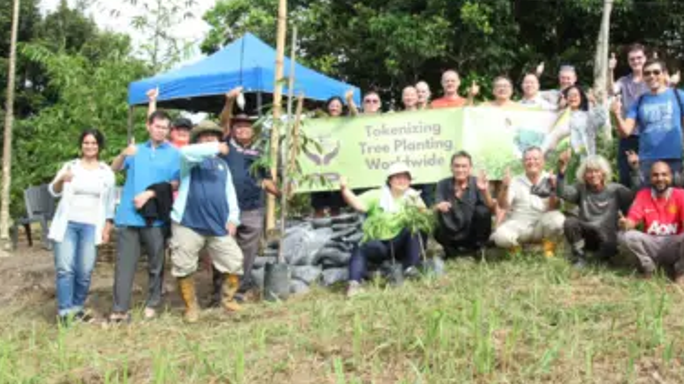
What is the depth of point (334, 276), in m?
6.469
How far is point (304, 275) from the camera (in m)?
6.461
